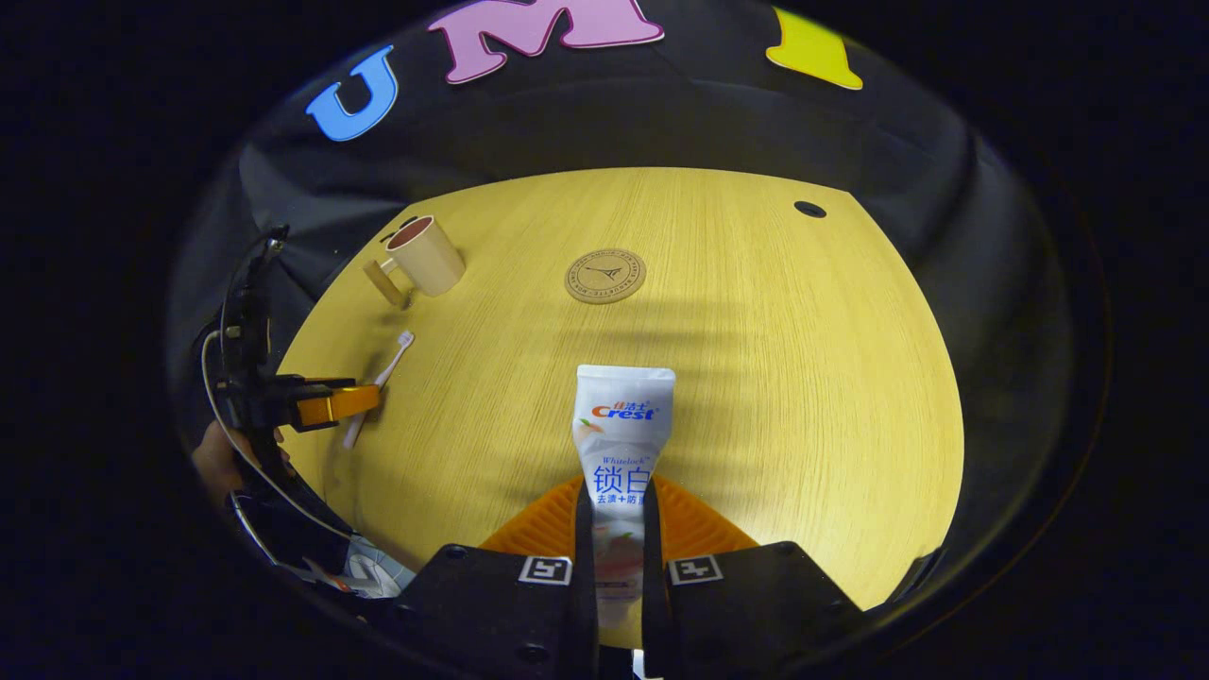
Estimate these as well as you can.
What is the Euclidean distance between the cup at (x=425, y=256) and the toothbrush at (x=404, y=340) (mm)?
That's roughly 129 millimetres.
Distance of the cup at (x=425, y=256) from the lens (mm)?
329 millimetres from the camera.
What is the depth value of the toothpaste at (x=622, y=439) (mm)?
Somewhere near 133 millimetres.
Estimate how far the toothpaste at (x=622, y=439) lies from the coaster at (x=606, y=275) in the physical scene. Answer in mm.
Straight line: 252 millimetres.
